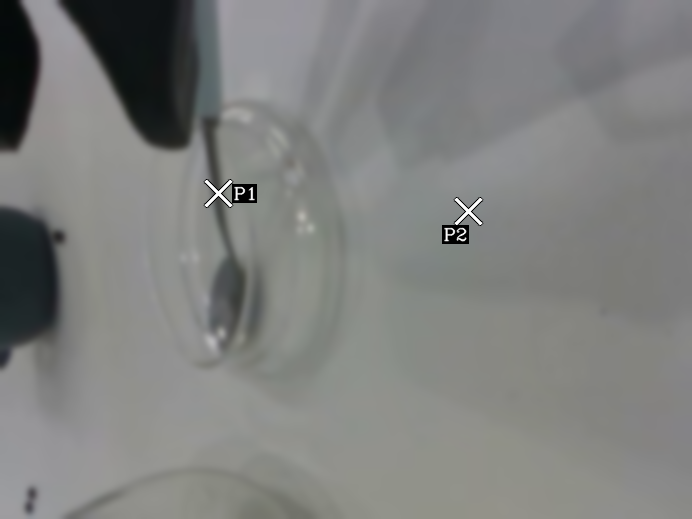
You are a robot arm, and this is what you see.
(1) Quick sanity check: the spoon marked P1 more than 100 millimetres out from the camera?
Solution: yes
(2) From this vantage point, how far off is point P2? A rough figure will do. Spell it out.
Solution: one hundred fifty-four millimetres
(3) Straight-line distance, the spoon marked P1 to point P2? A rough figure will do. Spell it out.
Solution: one hundred twenty millimetres
